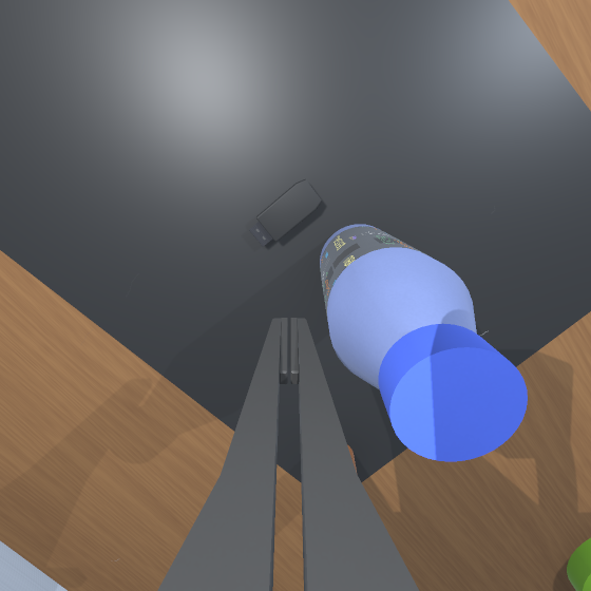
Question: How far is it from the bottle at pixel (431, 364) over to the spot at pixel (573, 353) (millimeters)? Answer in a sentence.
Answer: From the bottle at pixel (431, 364) to the spot at pixel (573, 353) it is 242 millimeters.

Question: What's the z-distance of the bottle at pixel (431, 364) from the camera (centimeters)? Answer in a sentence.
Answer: From the viewpoint of this photo, the bottle at pixel (431, 364) is 7.1 centimeters away.

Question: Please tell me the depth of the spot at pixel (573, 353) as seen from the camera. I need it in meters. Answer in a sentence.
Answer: The range from the camera to the spot at pixel (573, 353) is 0.240 meters.

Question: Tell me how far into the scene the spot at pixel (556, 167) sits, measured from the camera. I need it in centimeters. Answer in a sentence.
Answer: The spot at pixel (556, 167) is at a depth of 20.2 centimeters.

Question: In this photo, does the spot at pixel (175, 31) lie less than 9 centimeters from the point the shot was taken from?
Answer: No.

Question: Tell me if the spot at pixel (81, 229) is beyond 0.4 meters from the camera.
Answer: No.

